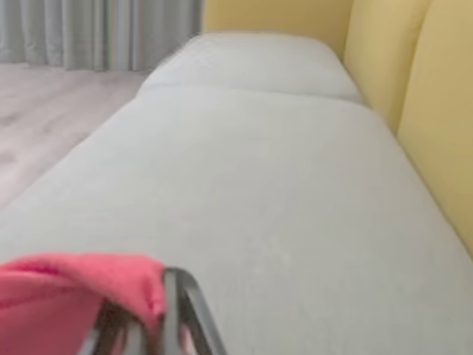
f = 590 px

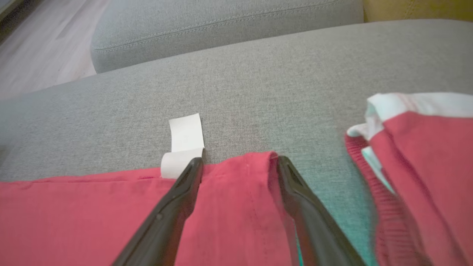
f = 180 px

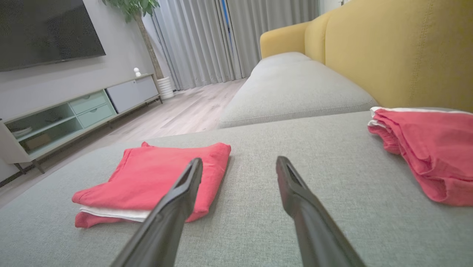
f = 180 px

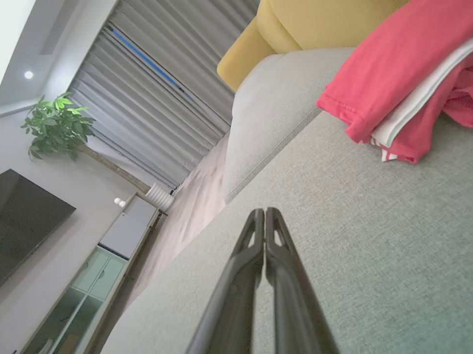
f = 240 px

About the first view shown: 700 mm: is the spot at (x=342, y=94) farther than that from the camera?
Yep.
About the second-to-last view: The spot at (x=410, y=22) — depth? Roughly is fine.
419 mm or so.
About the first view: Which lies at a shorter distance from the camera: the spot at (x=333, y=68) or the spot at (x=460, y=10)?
The spot at (x=460, y=10) is nearer the lens.
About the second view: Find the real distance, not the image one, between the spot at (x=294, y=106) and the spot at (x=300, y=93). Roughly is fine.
Approximately 15 mm.
